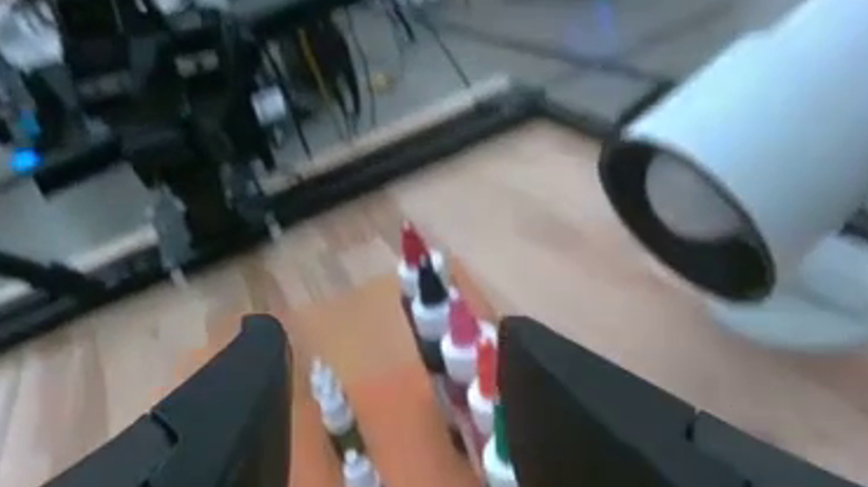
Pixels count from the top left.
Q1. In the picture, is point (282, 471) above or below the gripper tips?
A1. Below.

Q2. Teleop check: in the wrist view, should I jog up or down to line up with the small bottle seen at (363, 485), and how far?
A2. Down: 212 millimeters.

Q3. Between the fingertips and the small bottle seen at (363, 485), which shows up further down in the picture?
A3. The small bottle seen at (363, 485).

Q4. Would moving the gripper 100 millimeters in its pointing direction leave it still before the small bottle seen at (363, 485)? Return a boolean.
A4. True

